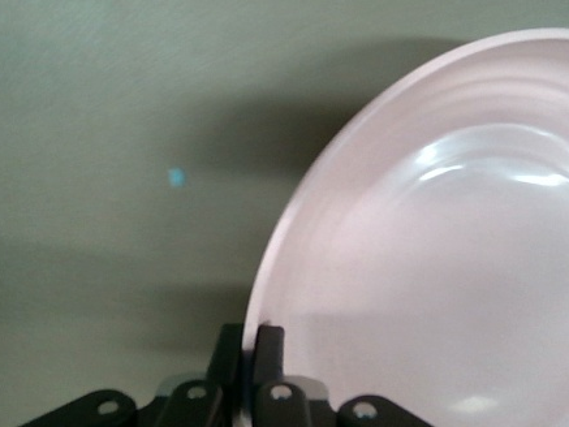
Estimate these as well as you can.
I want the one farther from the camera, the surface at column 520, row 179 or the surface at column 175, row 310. surface at column 175, row 310
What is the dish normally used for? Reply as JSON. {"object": "dish", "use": "holding or serving food"}
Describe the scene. A black gripper at the bottom of the view has its two fingers on either side of the rim of a pale pink, shiny dish. The dish is partly out of frame on the right and sits over a plain grey-green surface with soft shadows. A tiny bright blue patch shows on the surface to the left.
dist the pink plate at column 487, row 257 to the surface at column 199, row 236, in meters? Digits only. 0.110
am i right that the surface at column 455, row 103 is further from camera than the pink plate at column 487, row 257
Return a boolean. false
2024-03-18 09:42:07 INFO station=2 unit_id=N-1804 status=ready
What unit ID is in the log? N-1804
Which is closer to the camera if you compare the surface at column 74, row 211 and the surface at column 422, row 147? surface at column 422, row 147
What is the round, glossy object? It is a pale pink plate or shallow bowl.
